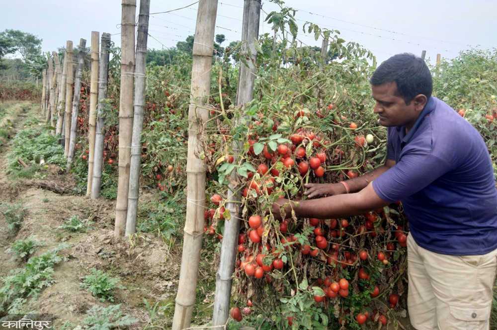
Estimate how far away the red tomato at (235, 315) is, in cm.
209.0
